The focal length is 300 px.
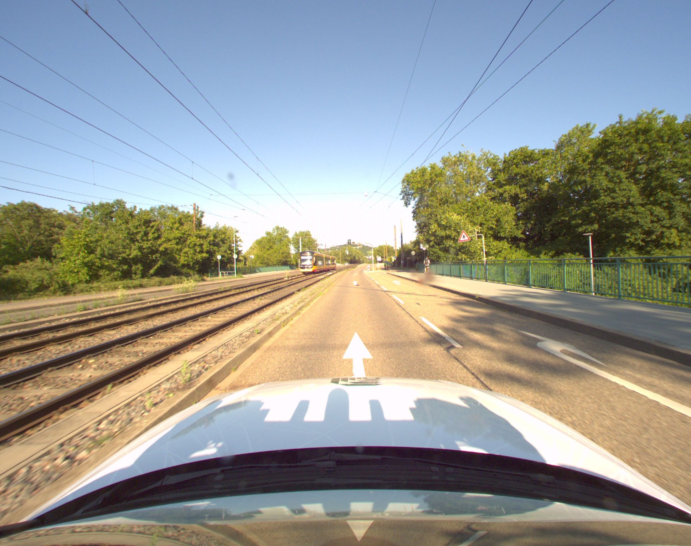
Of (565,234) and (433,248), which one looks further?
(565,234)

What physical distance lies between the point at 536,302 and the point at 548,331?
3.43m

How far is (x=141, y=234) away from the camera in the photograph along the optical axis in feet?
77.0

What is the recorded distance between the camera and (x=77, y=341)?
23.0 ft

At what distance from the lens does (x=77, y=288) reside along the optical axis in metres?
18.8

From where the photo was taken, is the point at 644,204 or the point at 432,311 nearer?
the point at 432,311

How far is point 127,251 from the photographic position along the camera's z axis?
23433 millimetres

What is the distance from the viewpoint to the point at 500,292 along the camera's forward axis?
41.0 feet

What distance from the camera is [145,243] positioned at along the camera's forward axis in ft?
78.6

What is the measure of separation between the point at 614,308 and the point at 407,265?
72.3 metres

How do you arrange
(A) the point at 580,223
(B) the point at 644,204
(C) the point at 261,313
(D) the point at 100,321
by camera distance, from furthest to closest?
(A) the point at 580,223
(B) the point at 644,204
(D) the point at 100,321
(C) the point at 261,313

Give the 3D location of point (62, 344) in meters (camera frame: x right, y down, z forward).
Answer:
(-5.99, 1.50, 6.64)

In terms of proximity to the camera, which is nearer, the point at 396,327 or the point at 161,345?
the point at 161,345

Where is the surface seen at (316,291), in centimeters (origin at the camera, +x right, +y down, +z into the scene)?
(-145, 91, 1547)

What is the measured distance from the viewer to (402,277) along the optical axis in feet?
101

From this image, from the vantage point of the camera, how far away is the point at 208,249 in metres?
43.5

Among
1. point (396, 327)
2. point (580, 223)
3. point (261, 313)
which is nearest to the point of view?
point (396, 327)

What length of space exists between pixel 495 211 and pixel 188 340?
130 ft

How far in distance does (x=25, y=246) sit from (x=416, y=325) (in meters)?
66.9

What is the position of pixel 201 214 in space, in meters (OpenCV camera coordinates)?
(-22.35, -9.01, 47.55)

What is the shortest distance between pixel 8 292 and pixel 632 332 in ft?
82.0

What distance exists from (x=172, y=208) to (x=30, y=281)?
51144 mm

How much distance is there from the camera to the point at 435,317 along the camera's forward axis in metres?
8.38
